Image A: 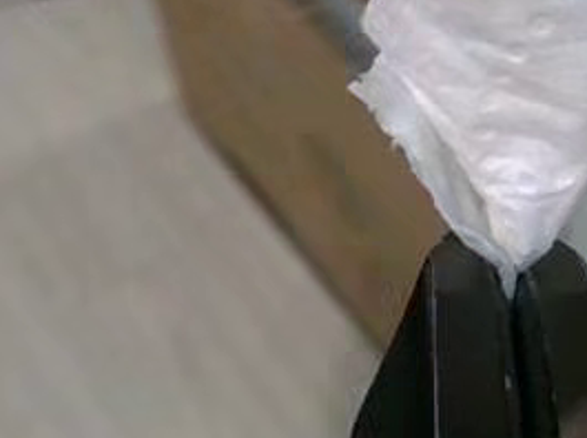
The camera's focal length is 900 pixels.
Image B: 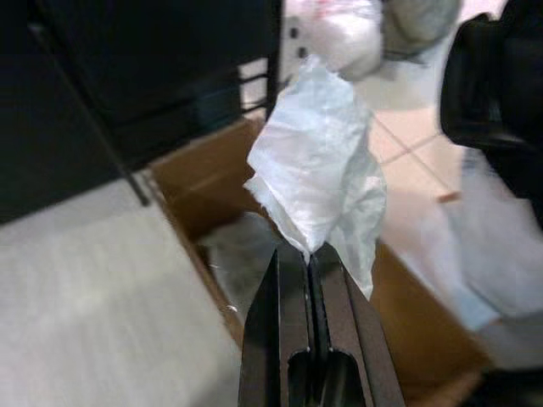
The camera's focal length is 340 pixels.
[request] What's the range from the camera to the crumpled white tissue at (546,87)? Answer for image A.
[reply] Around 3.8 in.
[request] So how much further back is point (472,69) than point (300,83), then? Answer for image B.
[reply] Around 15.1 in.
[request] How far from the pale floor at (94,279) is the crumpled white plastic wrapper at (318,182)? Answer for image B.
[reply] Around 33.6 in.
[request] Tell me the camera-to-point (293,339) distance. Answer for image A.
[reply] Around 34.1 in.
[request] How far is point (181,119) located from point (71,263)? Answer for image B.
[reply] Around 17.4 in.
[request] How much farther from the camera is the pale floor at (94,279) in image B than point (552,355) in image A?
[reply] 29.2 in.
